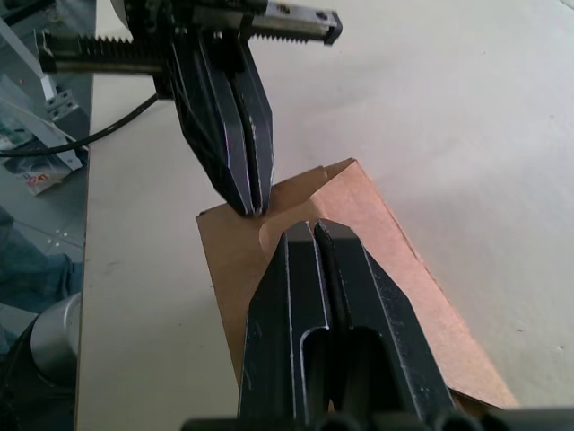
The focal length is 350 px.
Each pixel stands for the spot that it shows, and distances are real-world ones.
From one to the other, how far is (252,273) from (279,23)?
9.9 centimetres

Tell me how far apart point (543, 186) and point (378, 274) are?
0.495 ft

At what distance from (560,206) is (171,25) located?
0.188 m

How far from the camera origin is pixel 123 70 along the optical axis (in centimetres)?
13.0

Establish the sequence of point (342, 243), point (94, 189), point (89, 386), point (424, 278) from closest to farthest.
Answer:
point (342, 243), point (424, 278), point (89, 386), point (94, 189)

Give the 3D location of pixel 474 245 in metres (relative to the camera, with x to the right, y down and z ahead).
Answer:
(0.085, 0.012, 0.164)

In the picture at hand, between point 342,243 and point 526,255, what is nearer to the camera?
point 342,243

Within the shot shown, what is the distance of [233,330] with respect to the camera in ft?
0.332

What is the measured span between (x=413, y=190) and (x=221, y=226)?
0.110 metres

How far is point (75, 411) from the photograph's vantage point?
0.155 metres

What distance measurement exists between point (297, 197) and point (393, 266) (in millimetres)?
40

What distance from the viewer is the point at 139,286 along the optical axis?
0.587 feet

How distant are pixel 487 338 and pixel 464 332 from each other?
5.5 centimetres

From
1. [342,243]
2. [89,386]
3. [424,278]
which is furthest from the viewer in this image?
[89,386]

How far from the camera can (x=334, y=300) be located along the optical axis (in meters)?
0.065

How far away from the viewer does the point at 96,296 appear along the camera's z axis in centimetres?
18.2

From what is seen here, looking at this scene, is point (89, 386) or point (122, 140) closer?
point (89, 386)

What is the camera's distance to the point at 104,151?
24.1 cm

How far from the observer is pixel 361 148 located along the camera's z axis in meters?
0.204

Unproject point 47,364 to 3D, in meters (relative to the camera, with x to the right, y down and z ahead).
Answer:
(-0.197, 0.116, 0.280)

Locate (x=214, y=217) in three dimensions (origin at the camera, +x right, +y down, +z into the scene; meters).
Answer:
(-0.027, 0.000, 0.124)

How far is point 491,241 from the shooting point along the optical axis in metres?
0.164

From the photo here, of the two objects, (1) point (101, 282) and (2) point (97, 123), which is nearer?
(1) point (101, 282)
